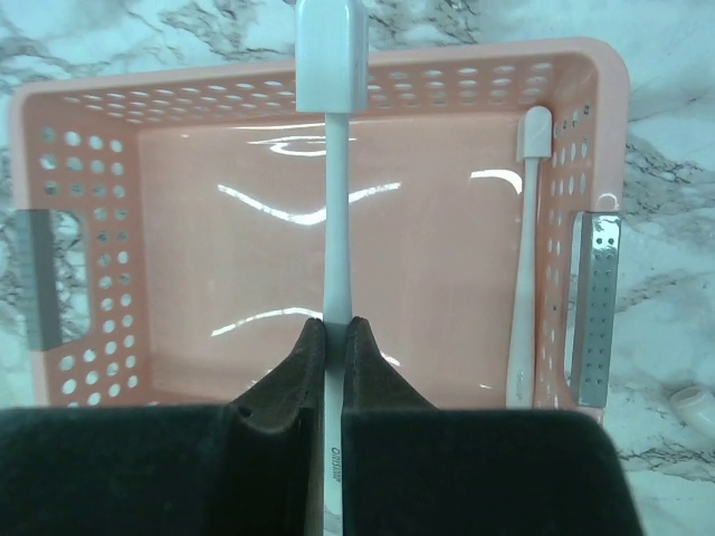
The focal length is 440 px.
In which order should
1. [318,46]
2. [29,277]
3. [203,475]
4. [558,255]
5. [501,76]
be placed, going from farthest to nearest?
[29,277], [558,255], [501,76], [318,46], [203,475]

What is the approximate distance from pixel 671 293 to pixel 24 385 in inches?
18.92

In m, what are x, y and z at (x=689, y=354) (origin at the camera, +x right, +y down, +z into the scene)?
(0.183, 0.046, 0.241)

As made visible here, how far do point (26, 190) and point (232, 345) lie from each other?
0.151 m

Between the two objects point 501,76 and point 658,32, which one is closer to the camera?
point 501,76

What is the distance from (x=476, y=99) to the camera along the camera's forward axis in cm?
22.6

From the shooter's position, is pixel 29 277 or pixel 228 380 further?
pixel 228 380

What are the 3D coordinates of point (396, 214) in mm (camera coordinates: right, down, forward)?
(21, -34, 268)

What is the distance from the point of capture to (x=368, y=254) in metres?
0.275

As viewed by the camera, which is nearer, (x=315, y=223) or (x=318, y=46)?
(x=318, y=46)

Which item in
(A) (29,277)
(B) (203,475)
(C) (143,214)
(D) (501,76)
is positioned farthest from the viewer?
(C) (143,214)

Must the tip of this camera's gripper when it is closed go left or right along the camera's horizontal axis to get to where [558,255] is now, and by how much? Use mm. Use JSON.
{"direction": "right", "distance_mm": 104}

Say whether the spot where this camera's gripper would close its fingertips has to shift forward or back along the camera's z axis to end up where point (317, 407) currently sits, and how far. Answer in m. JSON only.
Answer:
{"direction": "back", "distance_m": 0.073}

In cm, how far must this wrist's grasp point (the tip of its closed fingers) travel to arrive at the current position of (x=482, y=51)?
12.0

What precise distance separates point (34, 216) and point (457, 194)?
0.237 m

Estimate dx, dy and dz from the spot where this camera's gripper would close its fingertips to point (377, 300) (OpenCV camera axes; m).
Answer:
(0.016, -0.001, 0.129)

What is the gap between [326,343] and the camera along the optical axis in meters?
0.122

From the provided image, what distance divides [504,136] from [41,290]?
27.4 cm

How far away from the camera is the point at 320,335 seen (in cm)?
12.4

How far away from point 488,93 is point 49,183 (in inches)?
9.56

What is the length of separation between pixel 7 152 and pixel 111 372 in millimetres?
198

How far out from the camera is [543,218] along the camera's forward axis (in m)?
0.242

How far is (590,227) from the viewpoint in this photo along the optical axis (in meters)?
0.171

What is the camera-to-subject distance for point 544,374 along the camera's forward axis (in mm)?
235

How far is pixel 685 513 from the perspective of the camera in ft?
0.828

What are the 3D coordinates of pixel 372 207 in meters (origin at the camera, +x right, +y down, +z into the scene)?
(0.007, -0.039, 0.271)

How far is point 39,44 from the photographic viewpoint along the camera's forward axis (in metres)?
0.317
